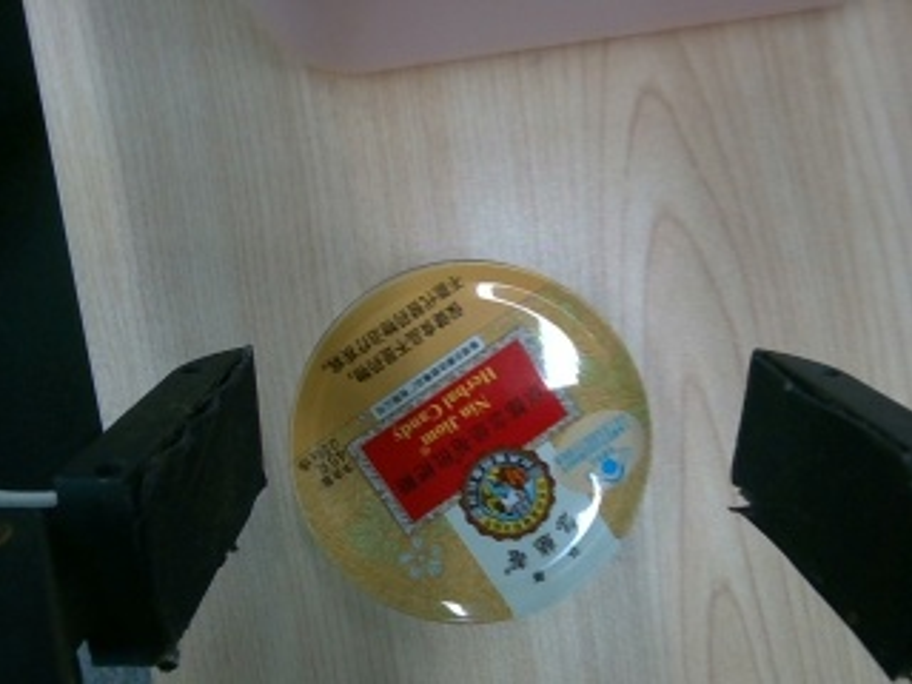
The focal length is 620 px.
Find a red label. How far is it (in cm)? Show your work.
Pixel: (497, 406)
Endpoints: (386, 485), (540, 376)
Size in the image = sqrt((540 - 386)**2 + (485 - 376)**2) = 189 px
Actual size ~ 3.6 cm
Distance = focal length * actual size / size in the image = 620 * 3.6 / 189 = 11.8 cm
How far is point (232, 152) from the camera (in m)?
0.14
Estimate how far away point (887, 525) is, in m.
0.07
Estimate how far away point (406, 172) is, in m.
0.14
